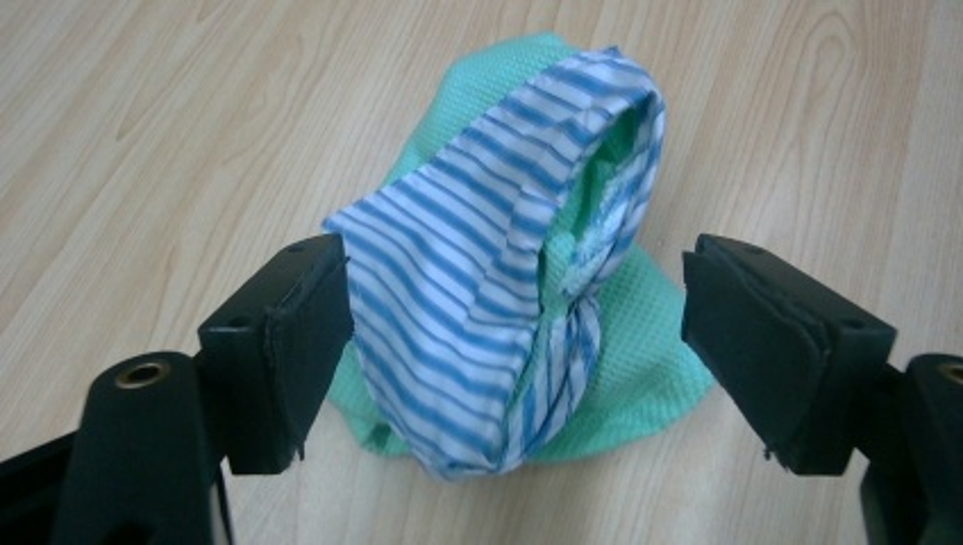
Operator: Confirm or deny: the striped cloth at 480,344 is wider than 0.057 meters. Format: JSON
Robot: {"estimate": true}
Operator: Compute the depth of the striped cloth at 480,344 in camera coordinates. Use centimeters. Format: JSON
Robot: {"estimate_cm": 16.2}
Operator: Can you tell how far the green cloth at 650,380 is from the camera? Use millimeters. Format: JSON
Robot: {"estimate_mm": 154}
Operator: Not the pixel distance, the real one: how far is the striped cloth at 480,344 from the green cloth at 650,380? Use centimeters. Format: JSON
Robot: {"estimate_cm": 5.5}
